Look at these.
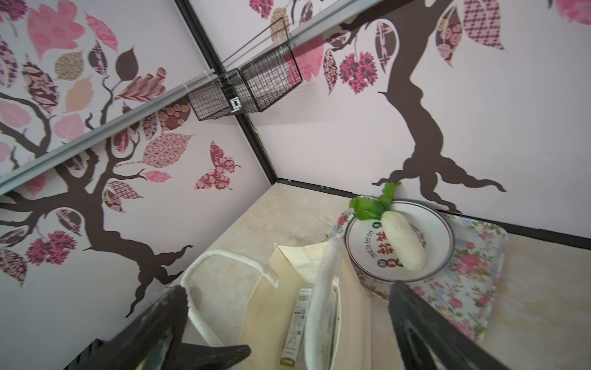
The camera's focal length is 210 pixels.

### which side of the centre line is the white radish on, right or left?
Right.

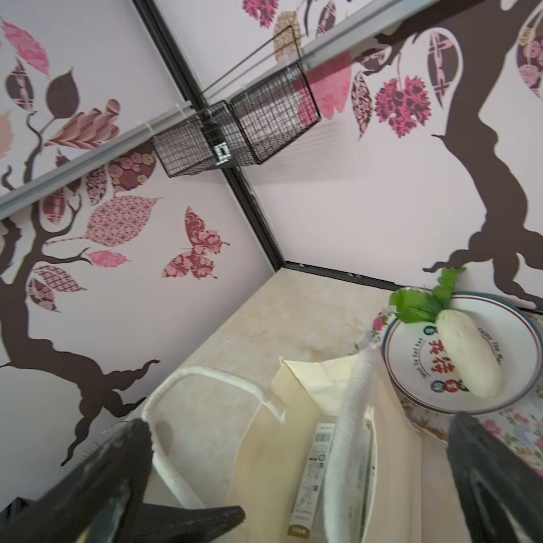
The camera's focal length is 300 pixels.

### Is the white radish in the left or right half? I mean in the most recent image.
Right.

